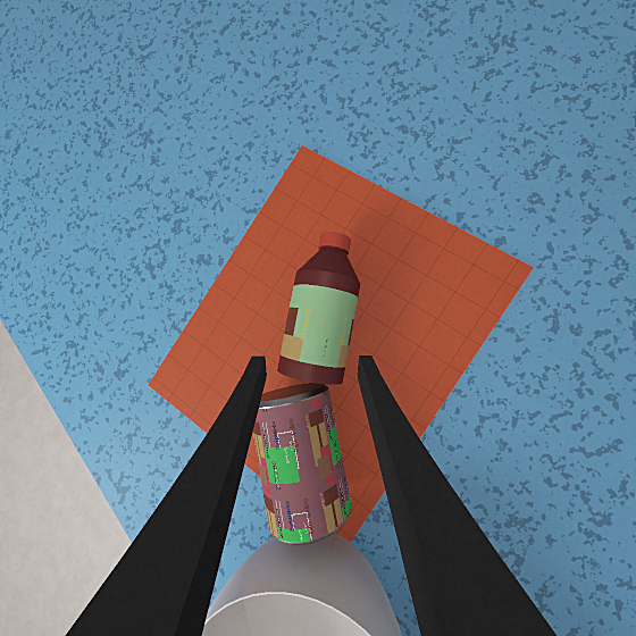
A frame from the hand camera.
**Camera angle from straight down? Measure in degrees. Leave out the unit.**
10

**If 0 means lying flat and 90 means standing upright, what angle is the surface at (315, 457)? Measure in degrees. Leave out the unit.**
35

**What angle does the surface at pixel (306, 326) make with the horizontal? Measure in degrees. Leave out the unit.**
12

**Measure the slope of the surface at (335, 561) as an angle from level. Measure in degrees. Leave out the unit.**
81

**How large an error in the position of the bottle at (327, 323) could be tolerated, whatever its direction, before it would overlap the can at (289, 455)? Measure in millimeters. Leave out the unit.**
5

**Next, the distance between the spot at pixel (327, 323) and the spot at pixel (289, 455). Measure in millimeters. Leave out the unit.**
108

